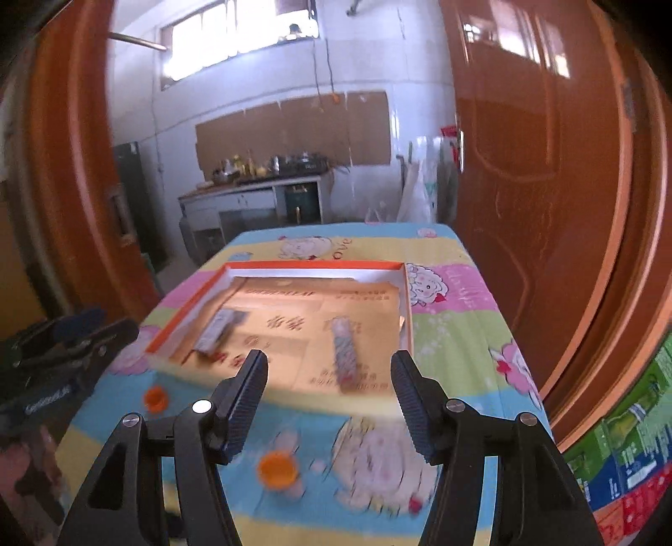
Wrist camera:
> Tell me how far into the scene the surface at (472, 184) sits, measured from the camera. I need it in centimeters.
Somewhere near 82.2 centimeters.
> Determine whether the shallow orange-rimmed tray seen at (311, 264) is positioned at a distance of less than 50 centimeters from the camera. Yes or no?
yes
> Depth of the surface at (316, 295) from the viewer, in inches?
Approximately 14.5 inches.
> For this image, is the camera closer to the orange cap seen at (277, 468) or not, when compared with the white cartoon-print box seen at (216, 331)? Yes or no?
yes
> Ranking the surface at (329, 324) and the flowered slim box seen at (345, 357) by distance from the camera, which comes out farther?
I'd go with the surface at (329, 324).
